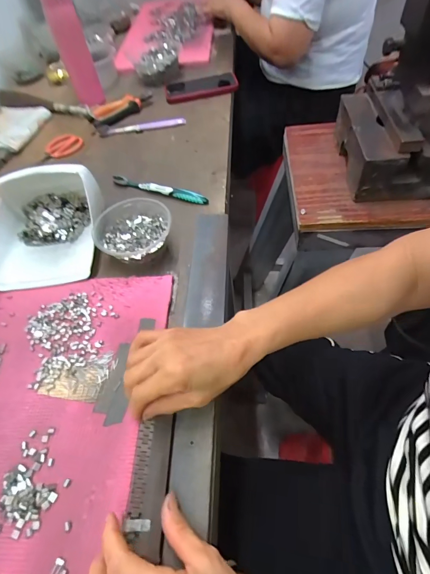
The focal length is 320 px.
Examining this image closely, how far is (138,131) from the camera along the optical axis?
680mm

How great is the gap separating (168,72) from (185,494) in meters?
0.87

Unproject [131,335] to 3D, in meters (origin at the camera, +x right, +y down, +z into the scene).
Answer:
(-0.100, 0.058, 0.382)

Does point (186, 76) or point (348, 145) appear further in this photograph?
point (186, 76)

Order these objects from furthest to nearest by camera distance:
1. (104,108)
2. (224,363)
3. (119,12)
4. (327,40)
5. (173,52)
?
(119,12)
(327,40)
(173,52)
(104,108)
(224,363)

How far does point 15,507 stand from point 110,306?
0.22m

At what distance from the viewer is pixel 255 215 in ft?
5.33

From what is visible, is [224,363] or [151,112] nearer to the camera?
[224,363]

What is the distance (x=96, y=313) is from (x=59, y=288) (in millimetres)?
77

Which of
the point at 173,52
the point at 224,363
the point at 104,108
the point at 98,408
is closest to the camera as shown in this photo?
the point at 224,363

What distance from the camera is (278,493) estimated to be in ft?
1.74

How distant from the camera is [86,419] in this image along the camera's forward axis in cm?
33.3

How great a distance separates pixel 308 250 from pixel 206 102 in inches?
16.53

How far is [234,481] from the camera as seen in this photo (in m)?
0.54

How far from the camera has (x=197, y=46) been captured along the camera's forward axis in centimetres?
88.0

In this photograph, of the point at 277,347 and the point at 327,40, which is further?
the point at 327,40

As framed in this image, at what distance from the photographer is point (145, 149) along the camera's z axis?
2.033ft

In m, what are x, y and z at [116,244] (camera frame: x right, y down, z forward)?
(-0.139, -0.060, 0.452)

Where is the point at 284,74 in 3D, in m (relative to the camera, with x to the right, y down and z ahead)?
(0.210, -0.636, 0.961)

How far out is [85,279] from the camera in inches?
17.27

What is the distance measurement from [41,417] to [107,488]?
0.10 metres

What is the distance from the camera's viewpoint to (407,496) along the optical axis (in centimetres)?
30.8

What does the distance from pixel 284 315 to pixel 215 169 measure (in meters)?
0.36
